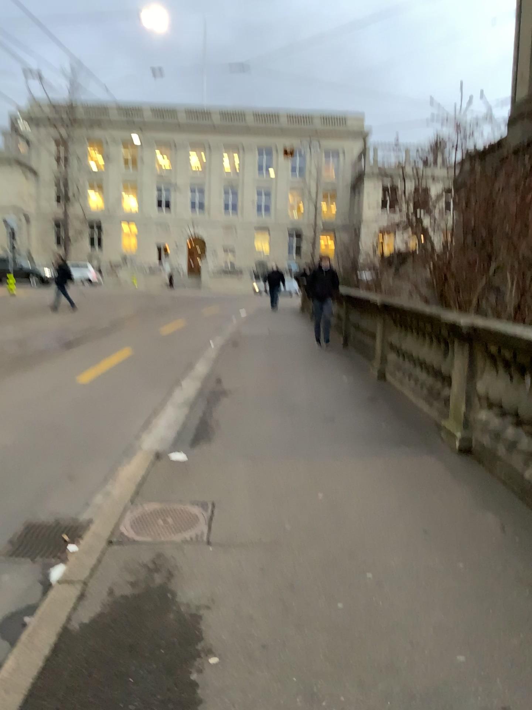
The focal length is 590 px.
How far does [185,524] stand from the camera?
11.1 feet

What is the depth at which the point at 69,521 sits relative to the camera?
372 cm

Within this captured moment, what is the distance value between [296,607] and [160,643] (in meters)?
0.61

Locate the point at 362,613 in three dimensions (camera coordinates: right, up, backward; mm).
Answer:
(426, -1152, -2545)

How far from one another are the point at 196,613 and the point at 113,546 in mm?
803

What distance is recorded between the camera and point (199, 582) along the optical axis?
9.13 ft

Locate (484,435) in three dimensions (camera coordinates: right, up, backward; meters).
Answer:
(1.70, -0.68, -4.53)

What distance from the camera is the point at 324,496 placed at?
3852 mm

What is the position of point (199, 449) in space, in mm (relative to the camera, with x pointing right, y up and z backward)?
(-539, -840, -4828)

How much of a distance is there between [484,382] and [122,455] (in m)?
3.03

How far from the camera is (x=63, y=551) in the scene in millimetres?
3244

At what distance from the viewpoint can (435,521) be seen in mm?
3469

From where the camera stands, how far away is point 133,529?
10.9 ft

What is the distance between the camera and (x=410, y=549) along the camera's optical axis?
3.13m

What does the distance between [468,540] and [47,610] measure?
85.7 inches

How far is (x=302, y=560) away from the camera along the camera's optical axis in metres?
3.00

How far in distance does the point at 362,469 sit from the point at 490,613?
1.87m
